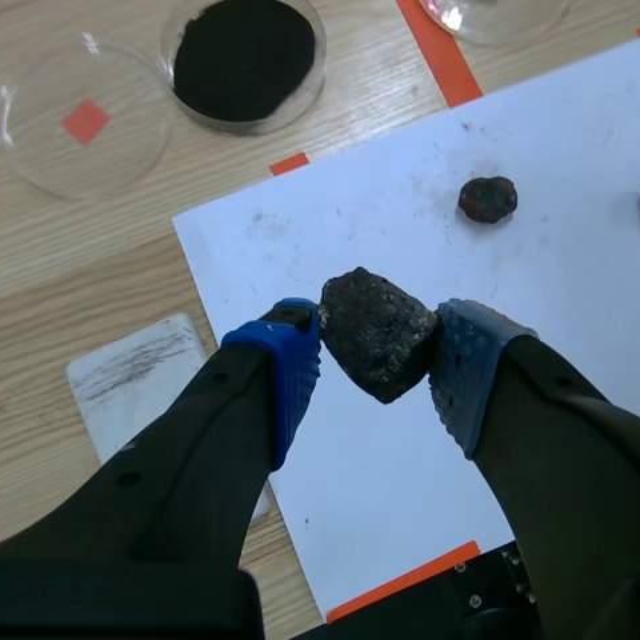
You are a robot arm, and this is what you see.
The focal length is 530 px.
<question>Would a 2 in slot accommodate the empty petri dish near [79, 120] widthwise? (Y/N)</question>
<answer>N.</answer>
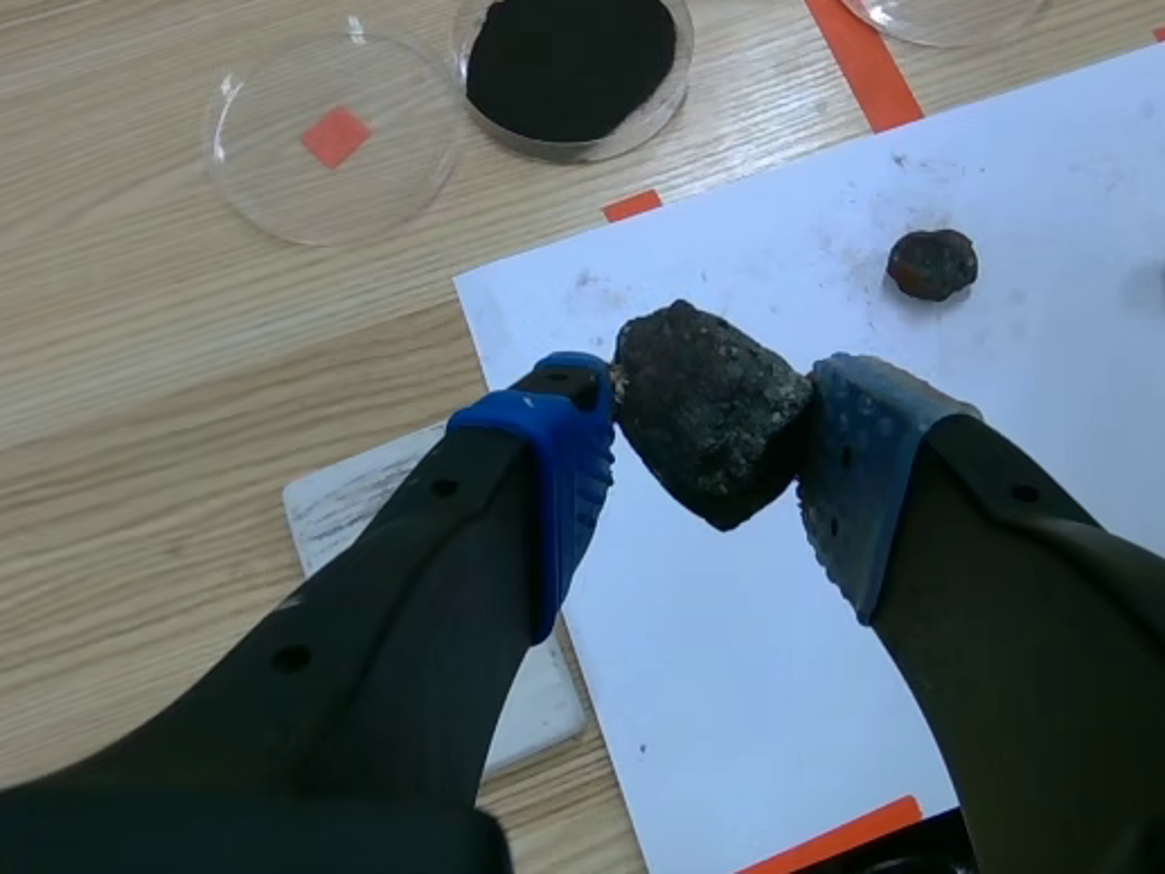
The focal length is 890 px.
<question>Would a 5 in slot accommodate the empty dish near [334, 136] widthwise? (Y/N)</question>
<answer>Y.</answer>
